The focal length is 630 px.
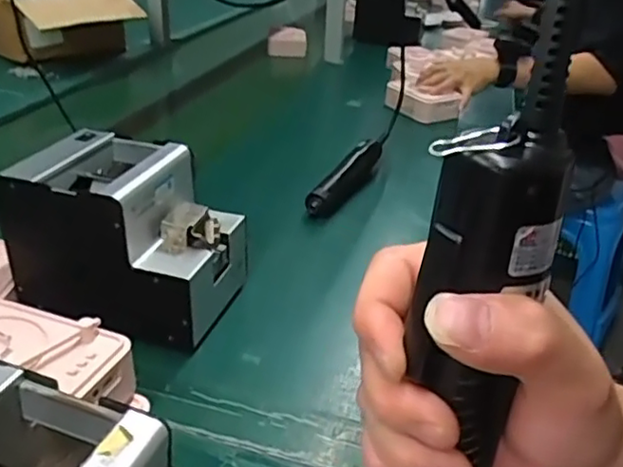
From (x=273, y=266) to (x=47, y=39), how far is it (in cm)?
83.9

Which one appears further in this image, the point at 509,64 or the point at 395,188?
the point at 509,64

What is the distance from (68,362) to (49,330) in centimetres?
4.0

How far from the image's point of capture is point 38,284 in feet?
1.90

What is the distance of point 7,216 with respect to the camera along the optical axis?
1.833ft

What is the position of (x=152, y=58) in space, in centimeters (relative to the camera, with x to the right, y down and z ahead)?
(-37.4, -41.3, 149.4)

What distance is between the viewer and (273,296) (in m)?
0.80

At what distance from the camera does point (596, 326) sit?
5.417ft

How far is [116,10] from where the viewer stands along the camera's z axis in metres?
1.39

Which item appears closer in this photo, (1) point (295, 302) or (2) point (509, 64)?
(1) point (295, 302)

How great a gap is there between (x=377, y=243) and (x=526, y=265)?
2.171ft

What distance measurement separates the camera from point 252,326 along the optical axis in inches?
30.90

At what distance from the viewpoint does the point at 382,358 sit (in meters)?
0.20

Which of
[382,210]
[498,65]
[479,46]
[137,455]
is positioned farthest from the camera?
[479,46]

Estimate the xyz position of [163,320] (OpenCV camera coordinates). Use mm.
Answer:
(-130, 77, 559)

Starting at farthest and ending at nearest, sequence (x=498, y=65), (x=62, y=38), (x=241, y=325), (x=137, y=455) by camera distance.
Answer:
(x=62, y=38), (x=498, y=65), (x=241, y=325), (x=137, y=455)

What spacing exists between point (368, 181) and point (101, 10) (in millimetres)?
838

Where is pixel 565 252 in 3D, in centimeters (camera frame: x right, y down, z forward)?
(83.1, 6.4, 202.3)

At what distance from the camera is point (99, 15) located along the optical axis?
4.621 feet

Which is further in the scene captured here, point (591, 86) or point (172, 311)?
point (591, 86)

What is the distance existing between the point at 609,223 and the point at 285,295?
1109mm

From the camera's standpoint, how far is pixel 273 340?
791mm

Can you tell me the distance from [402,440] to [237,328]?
1.897 ft
